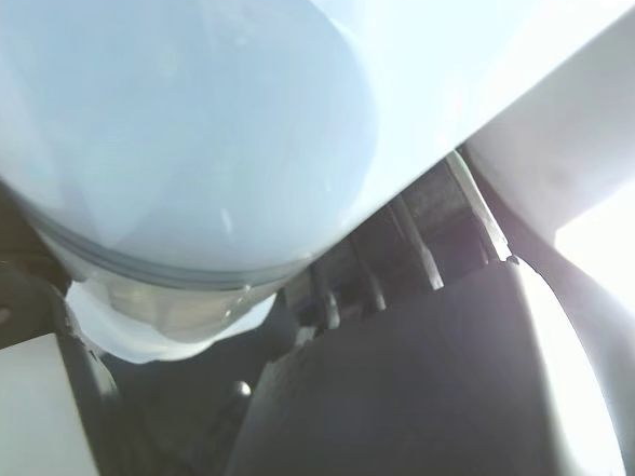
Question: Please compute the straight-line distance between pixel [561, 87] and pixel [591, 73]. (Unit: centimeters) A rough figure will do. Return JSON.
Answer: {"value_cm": 3}

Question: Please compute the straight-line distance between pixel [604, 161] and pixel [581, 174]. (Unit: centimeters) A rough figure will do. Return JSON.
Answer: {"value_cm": 3}

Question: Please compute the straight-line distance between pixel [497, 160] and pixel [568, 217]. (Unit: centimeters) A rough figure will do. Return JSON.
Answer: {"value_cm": 13}

